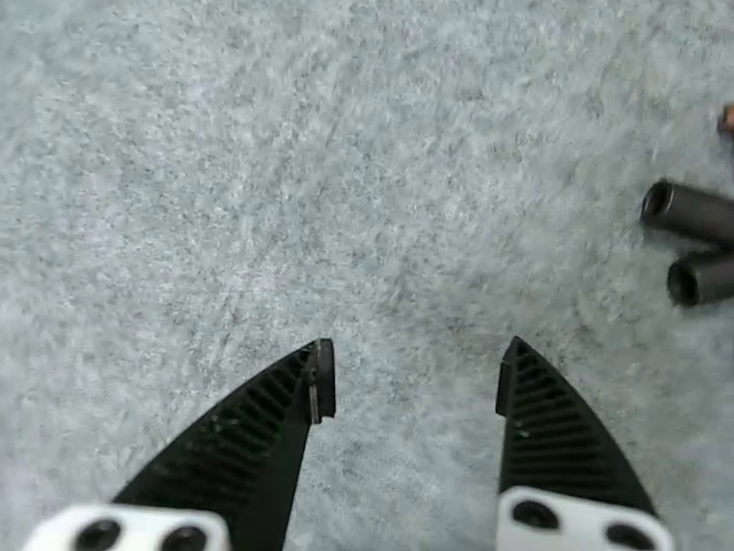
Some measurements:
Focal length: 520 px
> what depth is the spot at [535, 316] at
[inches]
About 7.8 in.
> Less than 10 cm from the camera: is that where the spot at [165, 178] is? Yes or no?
No.
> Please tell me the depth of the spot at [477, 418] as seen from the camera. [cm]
About 19.8 cm.
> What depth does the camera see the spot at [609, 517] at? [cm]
About 7.2 cm.
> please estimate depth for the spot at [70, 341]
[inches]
About 7.4 in.
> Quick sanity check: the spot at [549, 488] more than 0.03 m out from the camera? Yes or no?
Yes.
